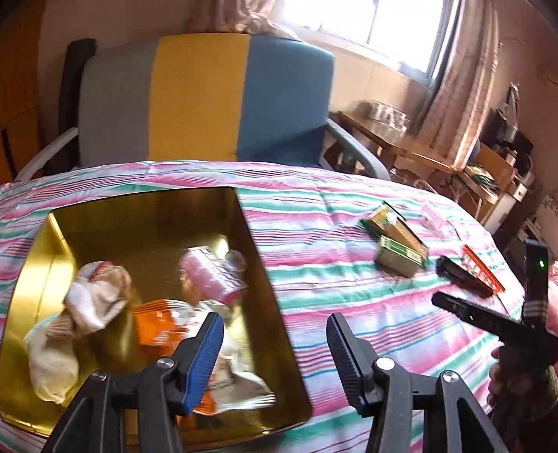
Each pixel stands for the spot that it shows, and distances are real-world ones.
[request] how far apart pixel (274, 256) and pixel (154, 318)
[reply] 164 mm or so.
[request] Can you tell how much farther the camera is from pixel (468, 220) than from pixel (275, 318)?
[reply] About 362 mm further away.
[request] I'd like the distance from the camera to pixel (391, 122).
[reply] Roughly 1243 mm from the viewpoint.
[request] Measure the straight-line distance from pixel (391, 122) to pixel (160, 436).
[reply] It comes to 1574 mm.
[request] Okay, pixel (154, 318) versus pixel (160, 436): which one's closer to the camera?
[reply] Pixel (160, 436) is closer.
[request] Tell me the distance between the camera and pixel (274, 256).
[reply] 292 mm, roughly.
[request] How far from pixel (401, 376) is pixel (275, 318)?
[reply] Looks like 131 mm.
[request] How far is pixel (401, 376) from where the picture was taken?
[reply] I'd say 60 mm.
